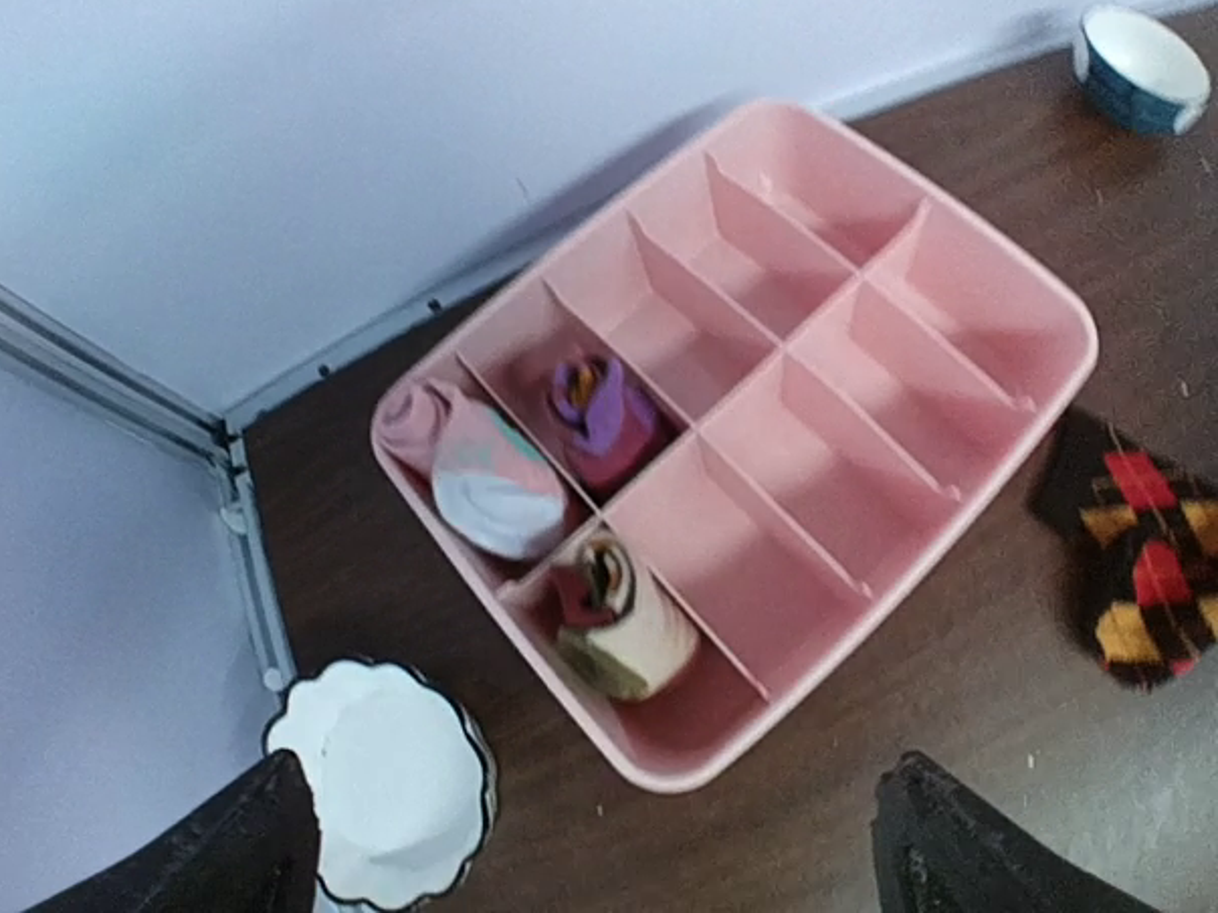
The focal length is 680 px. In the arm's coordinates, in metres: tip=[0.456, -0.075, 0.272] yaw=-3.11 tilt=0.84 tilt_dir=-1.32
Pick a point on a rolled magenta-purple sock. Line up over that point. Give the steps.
Rolled magenta-purple sock: at (602, 413)
Going straight down, the gripper lands at: (702, 745)
Offset right in the picture: about -0.035 m
Offset up in the picture: about 0.139 m
Picture right, in the arm's axes = (cos(yaw), sin(yaw)) = (cos(-3.11), sin(-3.11)) = (-1.000, -0.032)
Picture up, in the arm's axes = (-sin(yaw), cos(yaw)) = (0.032, -1.000)
Move = offset right * picture right + offset up * picture up = -0.035 * (-1.000, -0.032) + 0.139 * (0.032, -1.000) = (0.039, -0.138) m
Target = tip + move = (0.456, -0.075) + (0.039, -0.138) = (0.495, -0.213) m
Distance to move = sqrt(0.039^2 + (-0.138)^2) = 0.143 m
Already lined up (within 0.02 m)? 0.143 >= 0.02, so no
